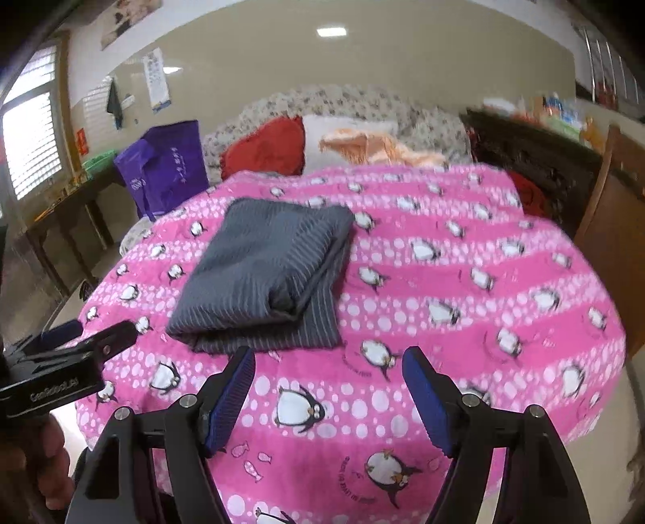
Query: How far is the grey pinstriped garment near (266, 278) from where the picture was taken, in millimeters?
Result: 264
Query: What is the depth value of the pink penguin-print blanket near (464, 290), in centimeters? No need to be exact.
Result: 35
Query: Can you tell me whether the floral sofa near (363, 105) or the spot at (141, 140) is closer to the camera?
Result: spot at (141, 140)
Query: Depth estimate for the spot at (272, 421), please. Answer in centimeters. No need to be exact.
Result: 22
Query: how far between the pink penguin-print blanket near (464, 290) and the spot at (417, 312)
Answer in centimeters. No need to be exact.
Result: 10
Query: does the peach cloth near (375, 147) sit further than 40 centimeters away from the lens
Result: Yes.
